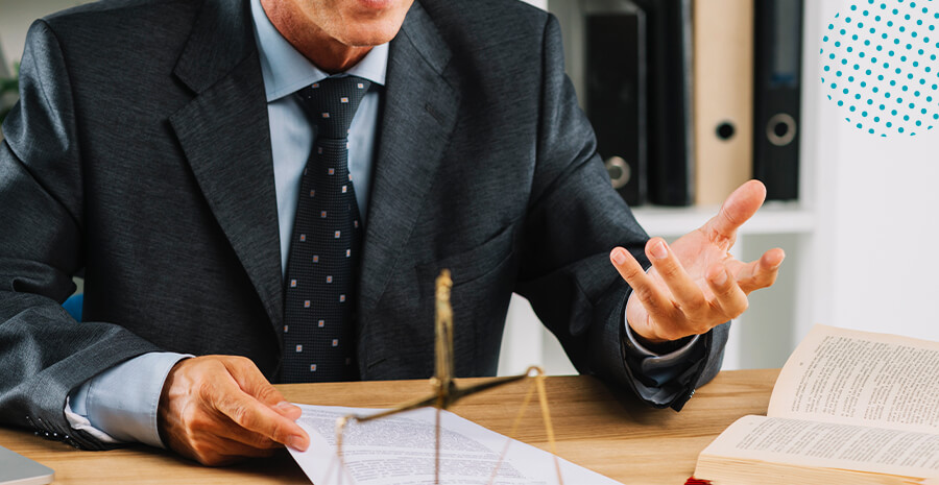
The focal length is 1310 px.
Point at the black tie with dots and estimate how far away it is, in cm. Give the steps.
Location: (324, 243)
Endpoints: (316, 381), (335, 78)
Size in the image = sqrt((335 - 316)^2 + (381 - 78)^2) = 304 px
Physical size ≈ 29.0 cm
Depth = focal length * physical size / size in the image = 1310 * 29.0 / 304 = 125.0 cm
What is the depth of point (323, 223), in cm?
125.3
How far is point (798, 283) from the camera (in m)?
1.696
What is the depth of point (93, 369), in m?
1.008
